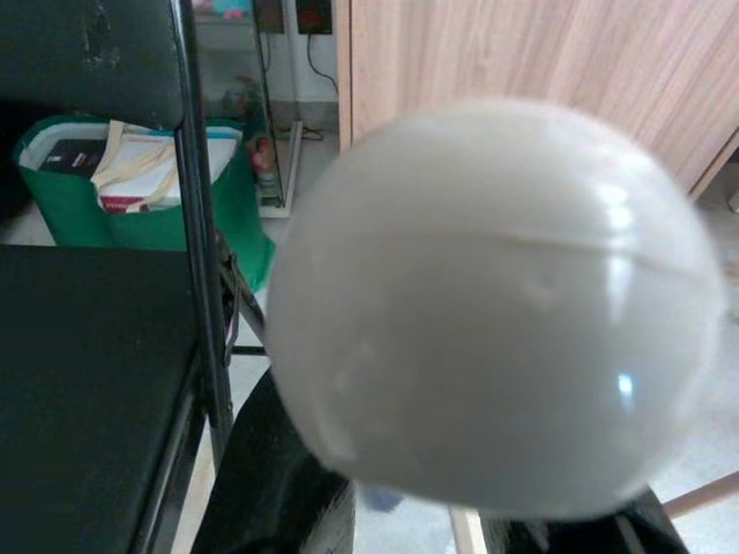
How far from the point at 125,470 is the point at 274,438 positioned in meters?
0.346

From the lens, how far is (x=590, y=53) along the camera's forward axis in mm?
588

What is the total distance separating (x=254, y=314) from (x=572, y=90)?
50.8 cm

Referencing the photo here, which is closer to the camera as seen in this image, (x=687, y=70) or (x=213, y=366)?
(x=213, y=366)

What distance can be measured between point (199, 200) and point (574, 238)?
305 millimetres

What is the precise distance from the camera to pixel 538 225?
0.269 ft

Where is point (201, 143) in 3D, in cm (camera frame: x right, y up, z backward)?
(-12.0, 9.4, -32.3)

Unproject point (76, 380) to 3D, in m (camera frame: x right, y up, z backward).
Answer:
(-0.249, -0.084, -0.391)

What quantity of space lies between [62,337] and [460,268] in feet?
1.486

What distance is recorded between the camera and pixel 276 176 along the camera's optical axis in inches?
40.47

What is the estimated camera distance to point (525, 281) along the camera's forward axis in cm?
7.6

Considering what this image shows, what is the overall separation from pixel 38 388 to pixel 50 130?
707 millimetres

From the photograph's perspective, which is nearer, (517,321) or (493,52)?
(517,321)

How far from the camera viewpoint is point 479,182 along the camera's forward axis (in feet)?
0.280

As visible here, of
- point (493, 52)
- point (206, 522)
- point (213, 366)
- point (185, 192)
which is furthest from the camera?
point (493, 52)

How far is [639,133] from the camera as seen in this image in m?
0.685

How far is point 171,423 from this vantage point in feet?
1.234

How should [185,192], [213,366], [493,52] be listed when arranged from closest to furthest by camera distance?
[185,192] < [213,366] < [493,52]

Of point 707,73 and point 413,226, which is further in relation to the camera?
point 707,73

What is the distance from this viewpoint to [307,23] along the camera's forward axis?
1109mm

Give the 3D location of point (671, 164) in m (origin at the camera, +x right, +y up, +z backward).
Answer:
(0.464, 0.181, -0.730)

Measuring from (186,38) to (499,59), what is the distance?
0.426 meters

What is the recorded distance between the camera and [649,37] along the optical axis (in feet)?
1.883
